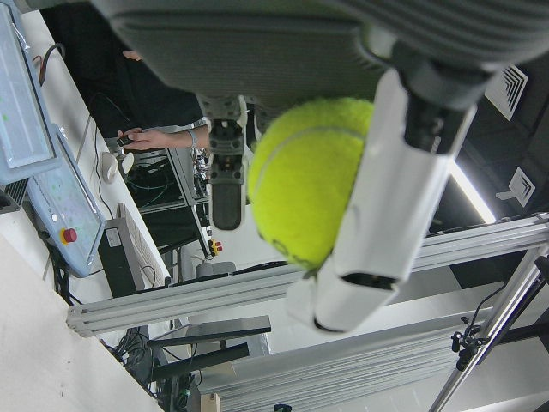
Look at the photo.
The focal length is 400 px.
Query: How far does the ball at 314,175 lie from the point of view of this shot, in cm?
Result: 13 cm
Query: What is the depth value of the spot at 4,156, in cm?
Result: 58 cm
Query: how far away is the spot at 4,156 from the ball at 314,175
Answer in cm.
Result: 61 cm
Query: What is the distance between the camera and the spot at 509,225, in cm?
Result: 74 cm
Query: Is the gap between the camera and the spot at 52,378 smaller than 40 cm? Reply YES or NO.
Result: NO
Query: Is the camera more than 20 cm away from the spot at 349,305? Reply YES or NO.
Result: NO
